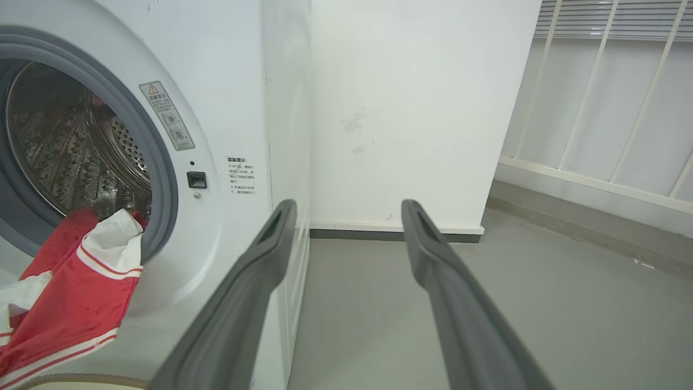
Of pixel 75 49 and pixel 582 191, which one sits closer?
pixel 75 49

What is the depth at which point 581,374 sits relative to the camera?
60.9 centimetres

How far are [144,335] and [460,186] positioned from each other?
1.001m

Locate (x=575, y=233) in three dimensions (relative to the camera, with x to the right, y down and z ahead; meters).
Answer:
(1.096, 0.195, 1.235)

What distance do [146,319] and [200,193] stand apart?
0.255 meters

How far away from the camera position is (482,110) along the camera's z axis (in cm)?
90.1

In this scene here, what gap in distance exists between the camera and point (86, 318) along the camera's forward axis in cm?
30.1

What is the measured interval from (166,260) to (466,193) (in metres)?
0.970

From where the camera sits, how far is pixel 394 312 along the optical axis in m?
0.771

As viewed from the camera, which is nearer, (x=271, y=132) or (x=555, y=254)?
(x=271, y=132)

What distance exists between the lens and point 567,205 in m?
1.399

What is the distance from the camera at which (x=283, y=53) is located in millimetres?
361

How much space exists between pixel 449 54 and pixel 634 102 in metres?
1.022

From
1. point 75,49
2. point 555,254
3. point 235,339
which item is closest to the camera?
point 235,339

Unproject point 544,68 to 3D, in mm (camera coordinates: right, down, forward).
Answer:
(1009, -627, 1318)

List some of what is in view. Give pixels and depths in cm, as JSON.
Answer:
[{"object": "white wall", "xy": [406, 108], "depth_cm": 90.1}]

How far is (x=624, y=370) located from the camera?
0.616 metres

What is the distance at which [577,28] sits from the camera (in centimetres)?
118.8
